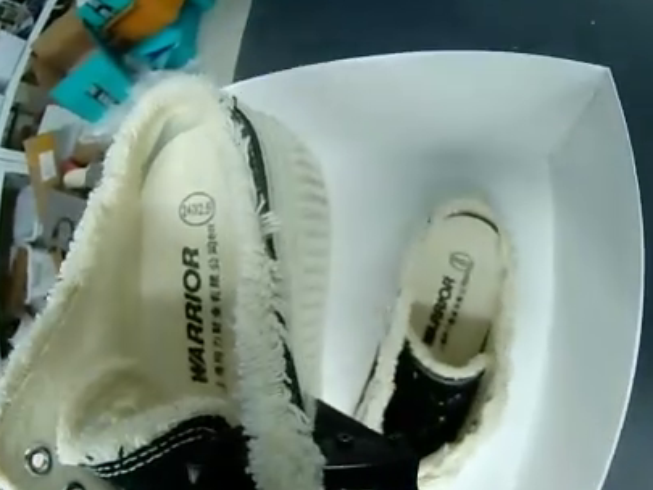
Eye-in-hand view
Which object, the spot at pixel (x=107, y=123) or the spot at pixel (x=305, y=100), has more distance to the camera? The spot at pixel (x=107, y=123)
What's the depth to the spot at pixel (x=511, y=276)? About 19.7 cm
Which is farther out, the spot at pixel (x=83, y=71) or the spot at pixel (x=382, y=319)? The spot at pixel (x=83, y=71)
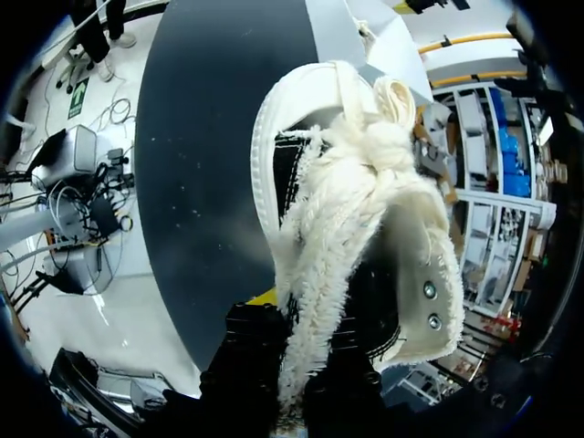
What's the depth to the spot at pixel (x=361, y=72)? About 27.1 cm
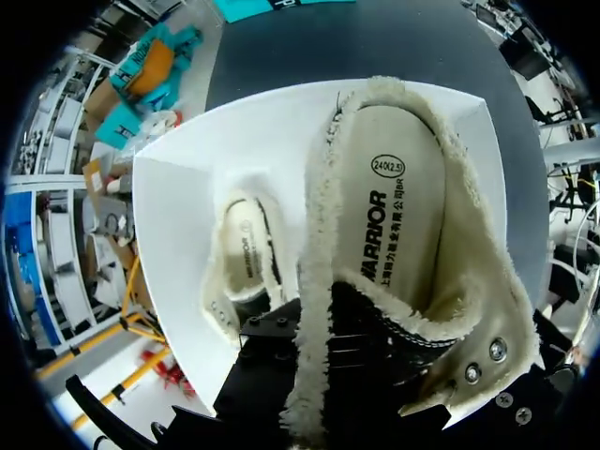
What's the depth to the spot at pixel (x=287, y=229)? About 25.1 cm
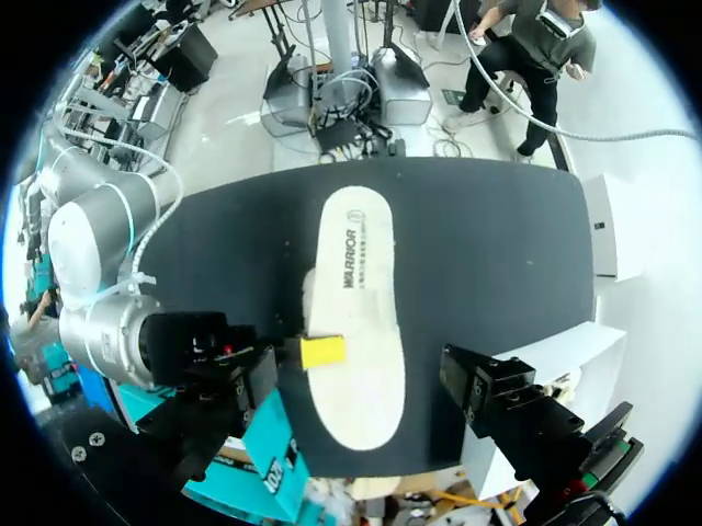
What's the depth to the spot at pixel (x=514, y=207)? About 36.4 cm
